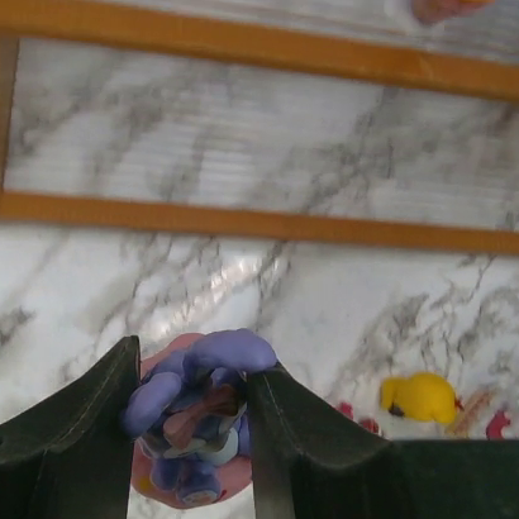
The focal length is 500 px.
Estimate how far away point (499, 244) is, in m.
0.406
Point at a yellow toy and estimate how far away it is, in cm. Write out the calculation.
Location: (423, 398)
Endpoints: (382, 389), (459, 402)
Size in pixels = √((459 - 382)² + (402 - 389)²) = 78 px
Physical size ≈ 5.5 cm
Distance = focal length × physical size / size in pixels = 500 × 5.5 / 78 = 35.3 cm
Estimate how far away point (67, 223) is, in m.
0.345
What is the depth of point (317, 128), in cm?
42.6
